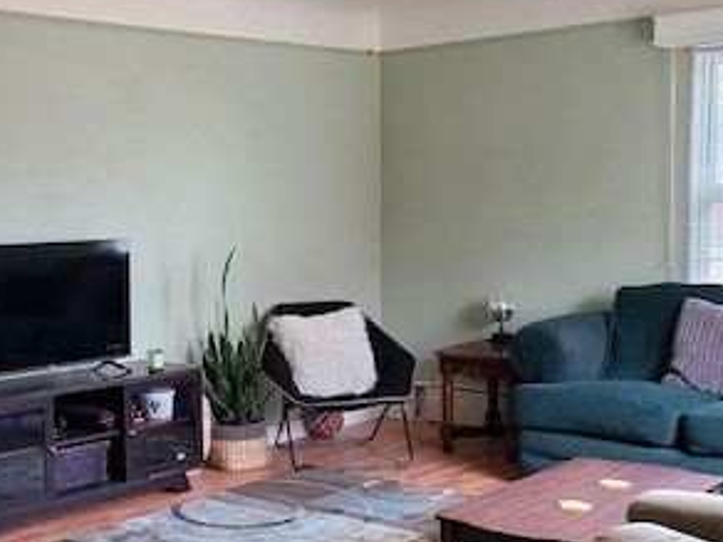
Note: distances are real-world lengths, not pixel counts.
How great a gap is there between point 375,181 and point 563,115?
4.12ft

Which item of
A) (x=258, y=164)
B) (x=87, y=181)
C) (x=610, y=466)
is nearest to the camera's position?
(x=610, y=466)

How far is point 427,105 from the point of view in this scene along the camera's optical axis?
6.70m

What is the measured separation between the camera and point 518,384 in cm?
573

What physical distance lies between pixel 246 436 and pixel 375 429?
1044 mm

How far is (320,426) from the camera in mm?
6305

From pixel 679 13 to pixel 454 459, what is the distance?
2449mm

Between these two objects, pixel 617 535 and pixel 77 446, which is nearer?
pixel 617 535

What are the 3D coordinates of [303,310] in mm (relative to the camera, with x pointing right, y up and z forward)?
(-321, -217, 6124)

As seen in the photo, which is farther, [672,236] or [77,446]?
[672,236]

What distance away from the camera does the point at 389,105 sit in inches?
270

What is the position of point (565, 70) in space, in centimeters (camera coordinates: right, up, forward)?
(106, 105, 617)

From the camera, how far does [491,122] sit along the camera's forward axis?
6435 mm

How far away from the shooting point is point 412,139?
6.78 meters

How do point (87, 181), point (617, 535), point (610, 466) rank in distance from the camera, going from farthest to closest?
point (87, 181), point (610, 466), point (617, 535)

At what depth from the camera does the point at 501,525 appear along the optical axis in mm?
3410

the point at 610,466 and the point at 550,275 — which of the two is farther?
the point at 550,275

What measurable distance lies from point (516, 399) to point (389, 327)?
5.54ft

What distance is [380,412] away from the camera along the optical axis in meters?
6.73

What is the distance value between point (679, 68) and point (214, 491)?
3090 mm

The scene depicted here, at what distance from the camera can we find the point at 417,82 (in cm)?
673

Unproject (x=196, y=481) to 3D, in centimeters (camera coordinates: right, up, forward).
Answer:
(-79, -102, 534)

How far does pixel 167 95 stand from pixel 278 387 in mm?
1577
